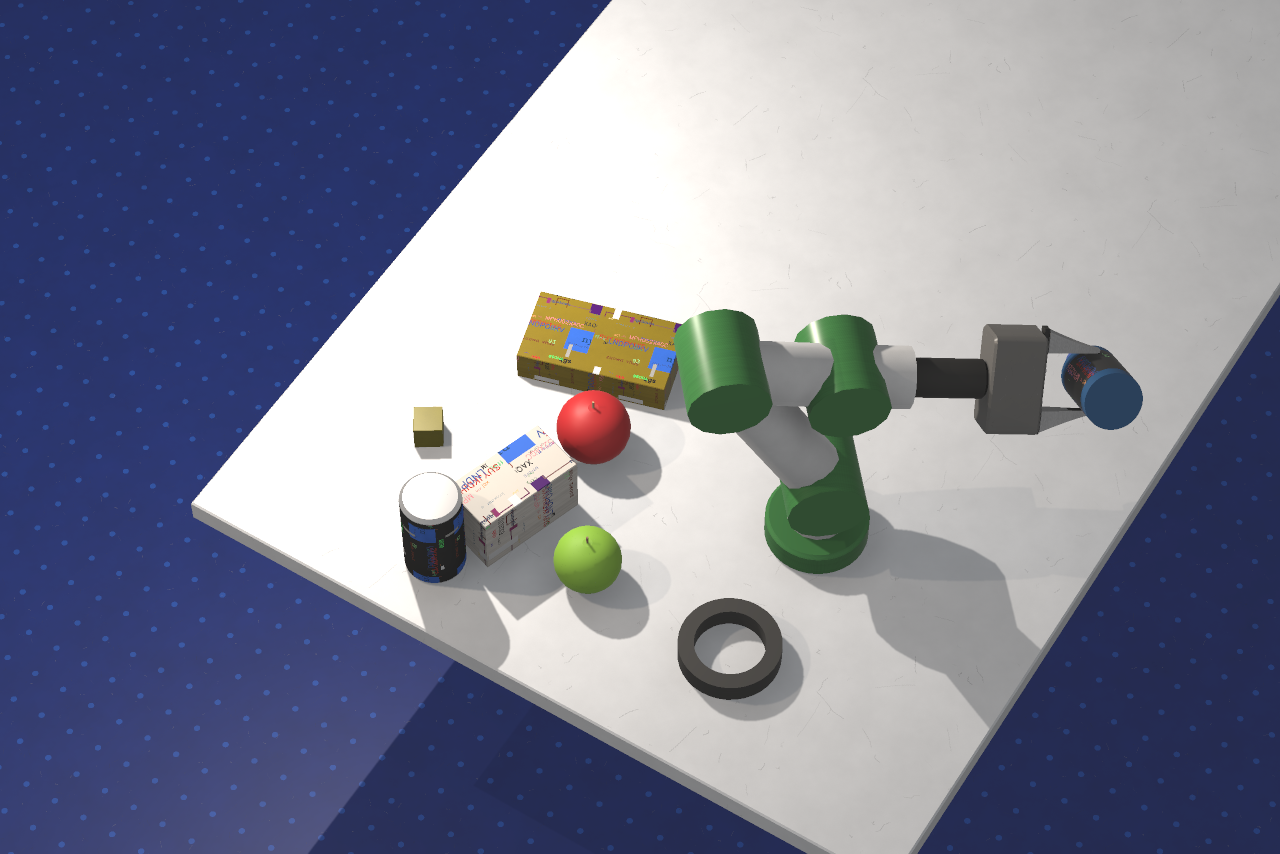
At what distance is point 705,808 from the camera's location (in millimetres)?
4297

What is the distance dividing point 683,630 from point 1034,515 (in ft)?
1.35

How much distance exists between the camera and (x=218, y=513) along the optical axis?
12.297 ft

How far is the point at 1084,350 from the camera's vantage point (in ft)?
11.67

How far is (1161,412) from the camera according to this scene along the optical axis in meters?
3.83

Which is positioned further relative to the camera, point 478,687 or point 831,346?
point 478,687

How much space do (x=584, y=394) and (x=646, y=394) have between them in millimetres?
87

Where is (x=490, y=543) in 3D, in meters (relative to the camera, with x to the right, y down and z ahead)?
(-0.158, 0.123, 3.677)

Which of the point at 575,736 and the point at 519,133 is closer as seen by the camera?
the point at 519,133

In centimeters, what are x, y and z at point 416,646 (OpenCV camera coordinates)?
(-28.5, 27.9, 442.9)

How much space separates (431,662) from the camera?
4.42 m

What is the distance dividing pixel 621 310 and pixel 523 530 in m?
0.30

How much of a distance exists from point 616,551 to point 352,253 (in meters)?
1.24

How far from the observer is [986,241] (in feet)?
12.99

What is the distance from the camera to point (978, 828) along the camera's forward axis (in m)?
4.28

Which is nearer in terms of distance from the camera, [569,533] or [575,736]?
[569,533]

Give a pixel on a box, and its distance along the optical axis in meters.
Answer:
[599,350], 3.823 meters

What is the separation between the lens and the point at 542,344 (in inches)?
150.70
